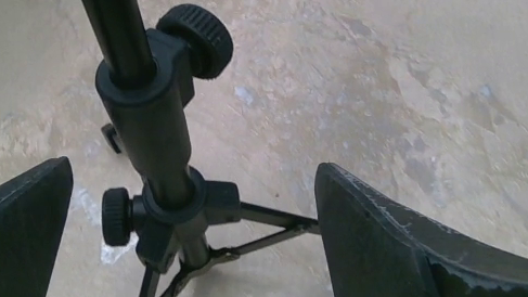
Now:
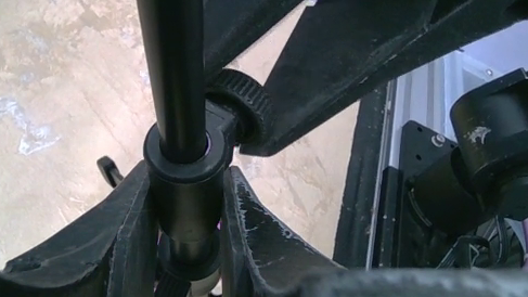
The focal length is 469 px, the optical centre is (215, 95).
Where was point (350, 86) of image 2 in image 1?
moved
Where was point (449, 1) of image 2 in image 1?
moved
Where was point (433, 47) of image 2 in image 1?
moved
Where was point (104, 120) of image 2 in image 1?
hidden
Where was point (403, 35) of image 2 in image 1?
moved
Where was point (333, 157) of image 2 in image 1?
out of view
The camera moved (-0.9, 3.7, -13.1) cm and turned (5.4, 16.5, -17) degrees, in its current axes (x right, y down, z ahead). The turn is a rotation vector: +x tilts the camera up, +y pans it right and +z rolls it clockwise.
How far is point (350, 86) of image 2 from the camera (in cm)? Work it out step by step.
Match in image 1: it moved, so can't triangulate
Depth ~ 12.0 cm
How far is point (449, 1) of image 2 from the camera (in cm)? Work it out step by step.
Match in image 1: it moved, so can't triangulate
Depth ~ 11.2 cm
